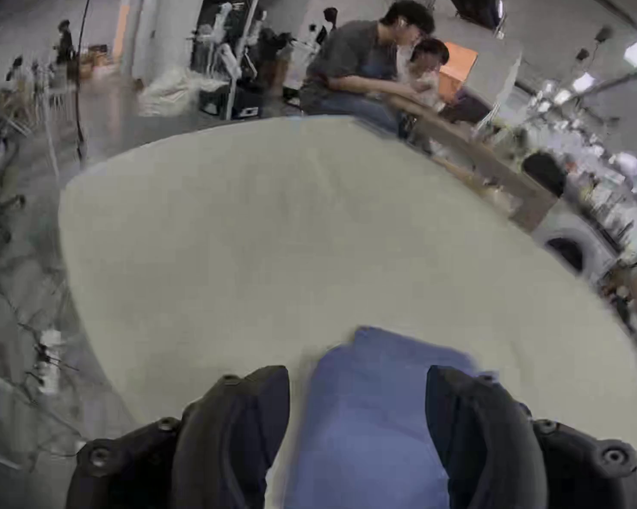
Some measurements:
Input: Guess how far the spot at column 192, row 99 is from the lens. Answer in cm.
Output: 195.5 cm
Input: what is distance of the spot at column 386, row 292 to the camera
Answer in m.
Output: 0.299 m
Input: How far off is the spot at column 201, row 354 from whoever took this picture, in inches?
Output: 7.8 in
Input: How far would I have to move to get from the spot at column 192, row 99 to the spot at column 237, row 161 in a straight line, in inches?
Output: 93.0 in
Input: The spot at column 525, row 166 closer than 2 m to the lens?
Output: Yep
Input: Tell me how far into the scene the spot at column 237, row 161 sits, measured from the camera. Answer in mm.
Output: 418 mm
